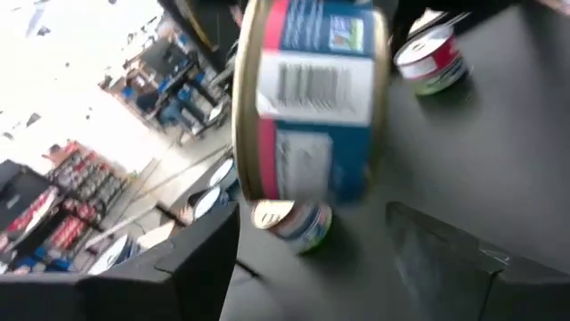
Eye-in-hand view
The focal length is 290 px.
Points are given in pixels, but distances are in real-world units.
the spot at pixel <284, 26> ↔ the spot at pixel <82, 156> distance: 555.0 cm
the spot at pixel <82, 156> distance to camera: 456.5 cm
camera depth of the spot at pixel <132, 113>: 483.4 cm
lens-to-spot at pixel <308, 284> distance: 35.1 cm
